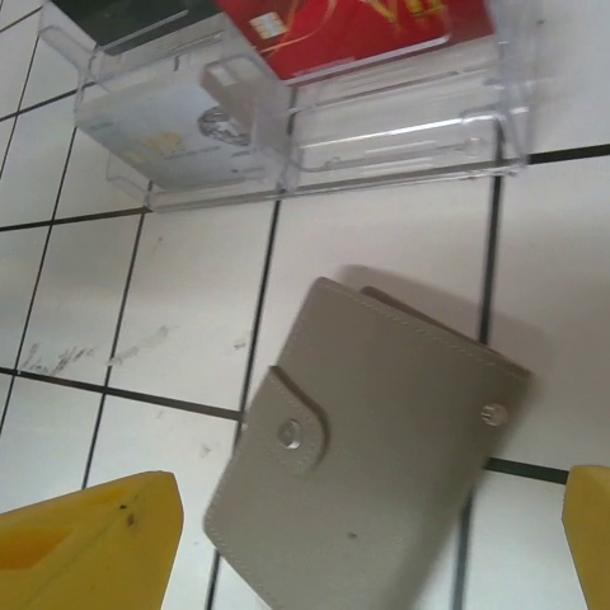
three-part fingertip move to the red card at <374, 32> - 0.1in right, 3.2in up and 4.7in forward
